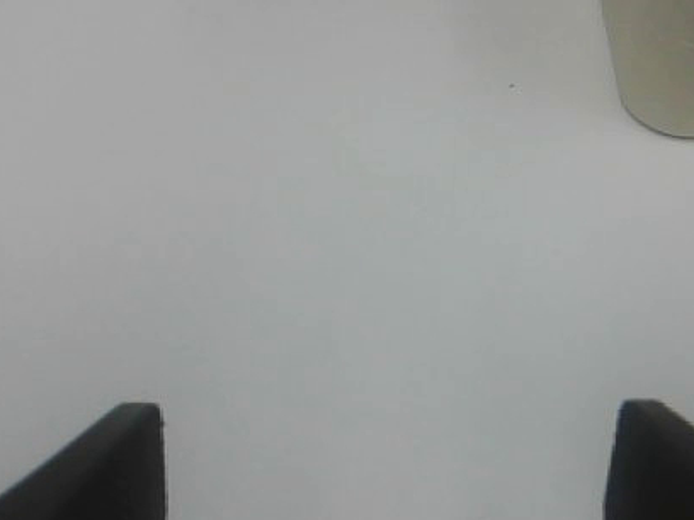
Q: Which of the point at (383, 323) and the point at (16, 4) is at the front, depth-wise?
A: The point at (383, 323)
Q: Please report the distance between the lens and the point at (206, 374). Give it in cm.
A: 37.1 centimetres
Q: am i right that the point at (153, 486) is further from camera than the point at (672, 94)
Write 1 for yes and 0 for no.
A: 0
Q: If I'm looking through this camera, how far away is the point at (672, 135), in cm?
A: 43.1 centimetres
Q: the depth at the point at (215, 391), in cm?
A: 36.7 centimetres
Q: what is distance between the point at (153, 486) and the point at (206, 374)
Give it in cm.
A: 25.9 centimetres
